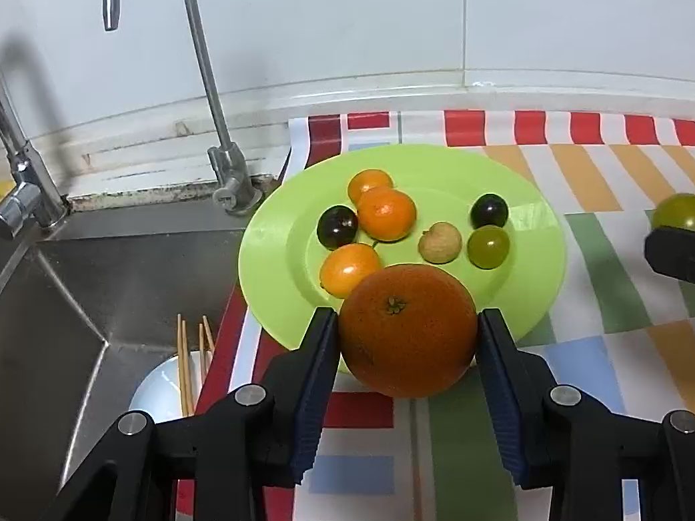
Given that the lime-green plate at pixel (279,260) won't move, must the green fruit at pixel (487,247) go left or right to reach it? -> Left.
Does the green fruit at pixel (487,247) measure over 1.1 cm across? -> Yep.
